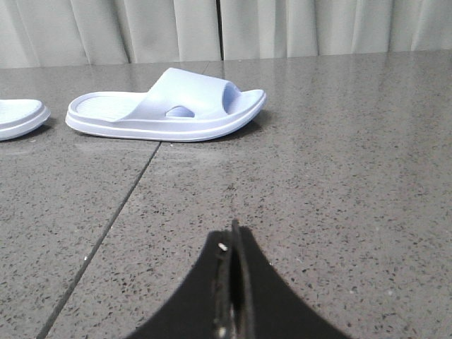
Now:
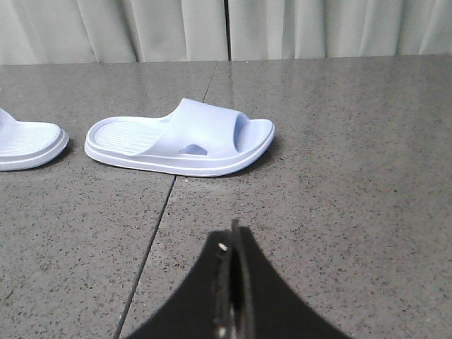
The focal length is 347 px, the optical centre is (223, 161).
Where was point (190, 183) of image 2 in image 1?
[175, 147]
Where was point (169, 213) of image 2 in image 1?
[151, 171]
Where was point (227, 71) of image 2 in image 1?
[220, 67]
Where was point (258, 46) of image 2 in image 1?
[250, 46]
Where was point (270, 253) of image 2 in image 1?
[260, 199]
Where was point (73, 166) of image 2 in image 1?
[52, 138]
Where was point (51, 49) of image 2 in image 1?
[43, 51]
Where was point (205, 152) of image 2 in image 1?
[193, 114]
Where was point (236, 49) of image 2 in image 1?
[229, 49]
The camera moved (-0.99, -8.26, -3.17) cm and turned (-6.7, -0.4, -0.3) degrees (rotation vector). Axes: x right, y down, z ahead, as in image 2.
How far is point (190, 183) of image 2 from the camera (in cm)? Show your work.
Same point in image 1: (175, 147)
Lens distortion: small
Corrected for the turn = (175, 147) rotated by (6.7, 0.4, 0.3) degrees = (177, 106)
Parallax in y = 106 - 183 = -77 px
Pixels from centre = 106 - 161 = -55 px
Depth = (focal length * move down - pixels from centre * move ahead) / parallax = (347 * (-8.26) - (-55) * (-3.17)) / (-77) = (-2866.22 - 174.35) / (-77) = -3040.57 / (-77) = 39.5 cm
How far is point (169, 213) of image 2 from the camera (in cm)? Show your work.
Same point in image 1: (151, 171)
Lens distortion: small
Corrected for the turn = (151, 171) rotated by (6.7, 0.4, 0.3) degrees = (153, 130)
Parallax in y = 130 - 213 = -83 px
Pixels from centre = 130 - 161 = -31 px
Depth = (focal length * move down - pixels from centre * move ahead) / parallax = (347 * (-8.26) - (-31) * (-3.17)) / (-83) = (-2866.22 - 98.27) / (-83) = -2964.49 / (-83) = 35.7 cm
